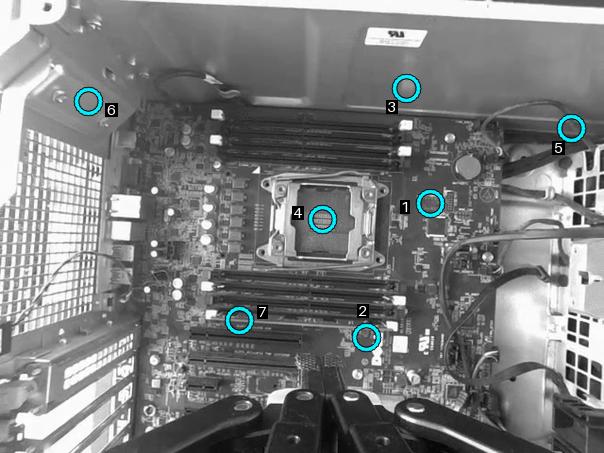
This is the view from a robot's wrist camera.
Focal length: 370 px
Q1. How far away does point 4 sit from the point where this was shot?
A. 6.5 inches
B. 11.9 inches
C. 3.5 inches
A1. B

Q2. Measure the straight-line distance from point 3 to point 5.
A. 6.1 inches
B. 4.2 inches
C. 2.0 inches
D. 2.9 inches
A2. A

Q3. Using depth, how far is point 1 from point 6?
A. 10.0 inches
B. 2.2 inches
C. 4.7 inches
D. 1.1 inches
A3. A

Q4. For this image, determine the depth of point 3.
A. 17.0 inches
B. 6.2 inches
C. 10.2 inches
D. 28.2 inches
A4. C

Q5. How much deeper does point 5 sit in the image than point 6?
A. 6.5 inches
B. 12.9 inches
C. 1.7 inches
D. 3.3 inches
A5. D

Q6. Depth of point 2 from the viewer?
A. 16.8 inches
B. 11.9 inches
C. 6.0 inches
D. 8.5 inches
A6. B

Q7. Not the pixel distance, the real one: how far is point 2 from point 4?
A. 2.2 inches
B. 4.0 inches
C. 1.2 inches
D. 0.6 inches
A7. B

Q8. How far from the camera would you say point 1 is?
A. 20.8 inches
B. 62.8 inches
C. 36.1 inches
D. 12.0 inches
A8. D

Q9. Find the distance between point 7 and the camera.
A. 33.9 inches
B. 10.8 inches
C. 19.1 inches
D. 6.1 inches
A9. B

